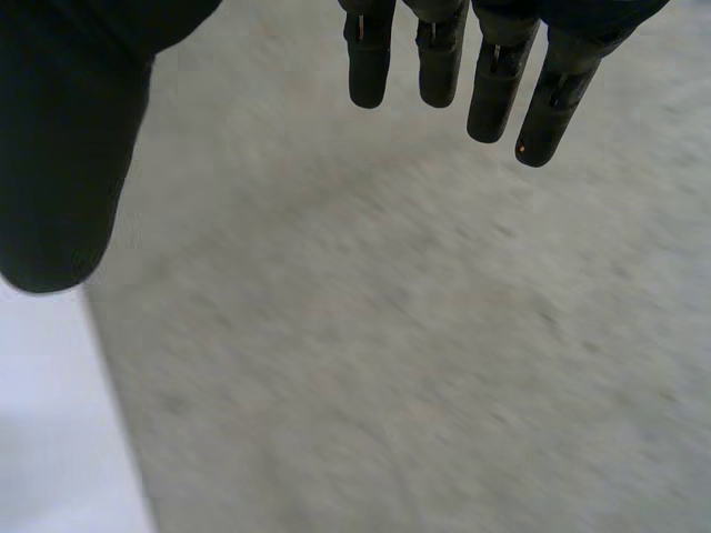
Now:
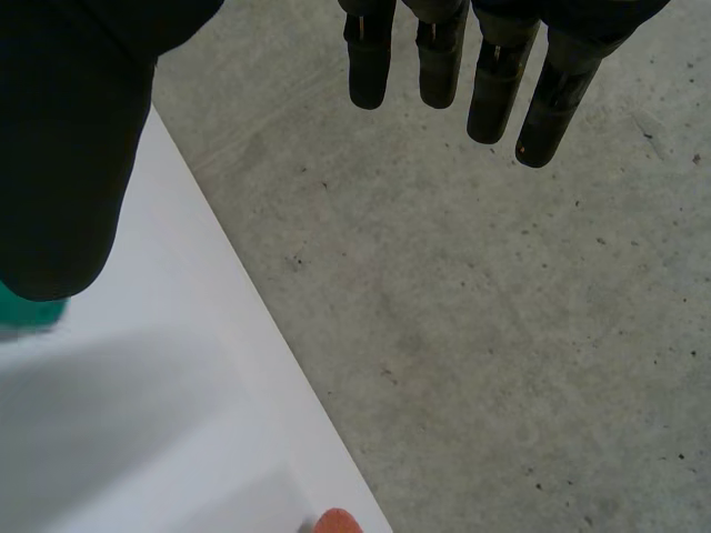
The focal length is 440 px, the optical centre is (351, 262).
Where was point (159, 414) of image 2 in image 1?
out of view
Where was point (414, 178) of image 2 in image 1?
[319, 327]
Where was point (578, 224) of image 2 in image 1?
[479, 399]
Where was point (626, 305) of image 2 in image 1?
[522, 495]
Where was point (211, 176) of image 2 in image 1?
[102, 291]
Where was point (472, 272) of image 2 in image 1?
[367, 438]
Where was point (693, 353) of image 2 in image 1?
out of view
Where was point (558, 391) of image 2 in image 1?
out of view
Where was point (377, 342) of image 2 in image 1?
[252, 510]
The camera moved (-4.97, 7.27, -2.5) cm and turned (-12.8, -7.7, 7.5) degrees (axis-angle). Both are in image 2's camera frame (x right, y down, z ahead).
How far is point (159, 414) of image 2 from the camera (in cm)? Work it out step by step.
Match in image 1: out of view, so can't triangulate
Depth ≈ 32.8 cm
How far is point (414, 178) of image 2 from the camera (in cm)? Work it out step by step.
Match in image 1: (319, 327)
Lens distortion: small
Corrected for the turn = (319, 327) rotated by (12.8, 7.7, -7.5) degrees = (381, 228)
Disparity in y = 228 - 178 = 50 px
Pixels from centre = 228 - 262 = -34 px
Depth = (focal length × move down - pixels from centre × move ahead) / disparity = (440 × 7.27 - (-34) × (-2.5)) / 50 = (3198.8 - 85) / 50 = 3113.8 / 50 = 62.3 cm
